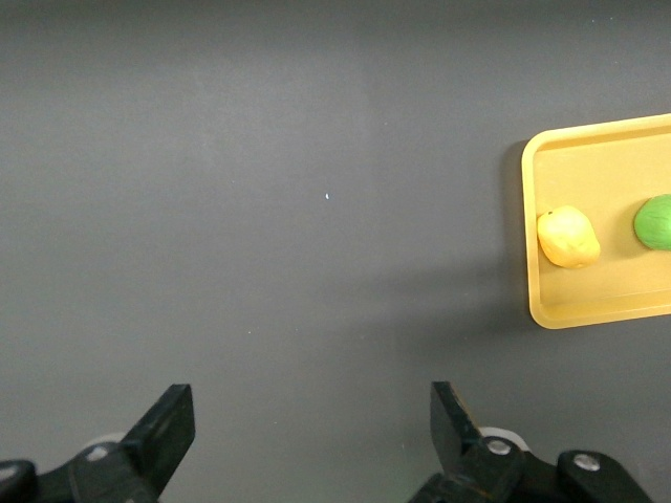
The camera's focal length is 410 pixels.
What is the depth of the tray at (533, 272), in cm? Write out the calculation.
Actual size ≈ 26.5 cm
Edges: (594, 125), (606, 322)
Size in pixels = sqrt((606 - 594)^2 + (322 - 125)^2) = 197 px
Depth = focal length * actual size / size in pixels = 410 * 26.5 / 197 = 55.2 cm
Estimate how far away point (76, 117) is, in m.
0.523
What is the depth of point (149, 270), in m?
0.559
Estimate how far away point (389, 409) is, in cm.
59.8
